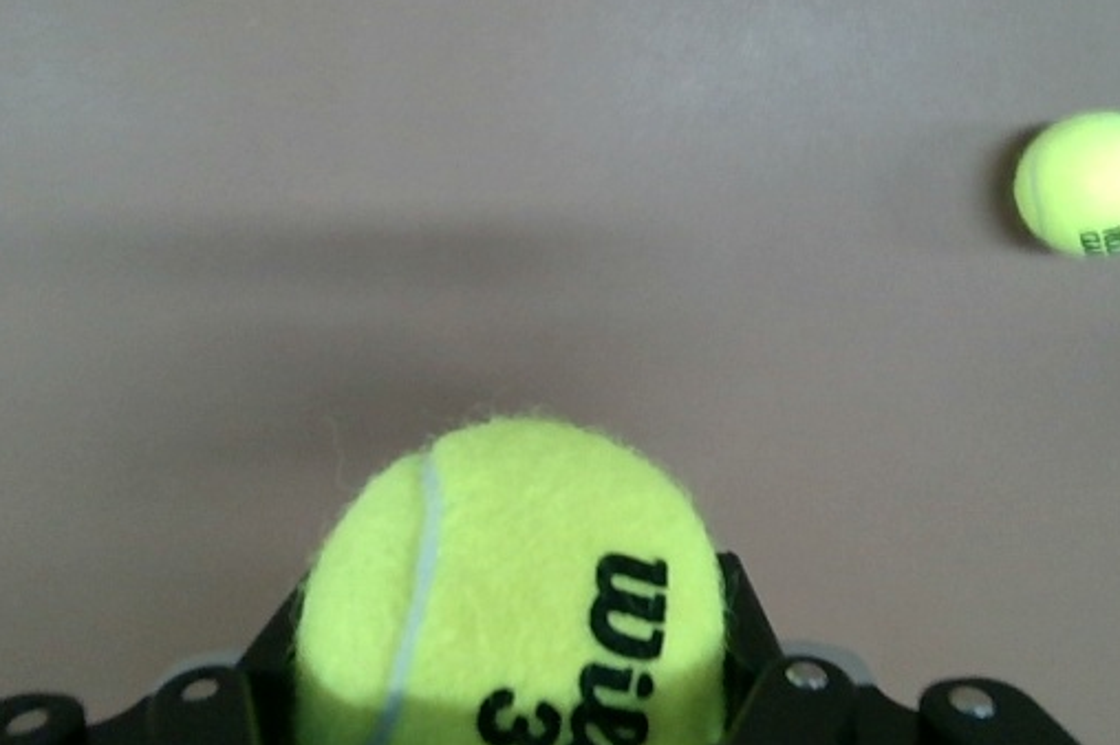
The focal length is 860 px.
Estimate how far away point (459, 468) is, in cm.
12.5
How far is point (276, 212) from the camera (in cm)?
43.3
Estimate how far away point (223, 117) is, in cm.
42.6
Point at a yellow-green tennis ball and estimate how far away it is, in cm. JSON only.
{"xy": [1099, 184], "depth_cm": 37.3}
